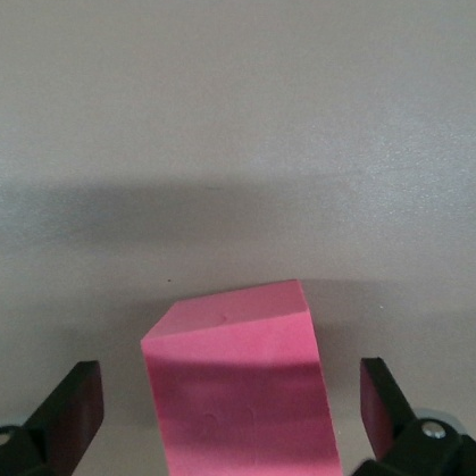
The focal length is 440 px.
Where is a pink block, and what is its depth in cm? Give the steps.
Location: (232, 357)
Opposite edges: (156, 408), (322, 376)
Apparent size = sqrt((322 - 156)^2 + (408 - 376)^2) = 169 px
Real size: about 5.7 cm
Depth = focal length * real size / apparent size = 440 * 5.7 / 169 = 14.8 cm
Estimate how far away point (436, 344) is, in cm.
20.4
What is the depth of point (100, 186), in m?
0.21
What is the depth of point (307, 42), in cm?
20.3
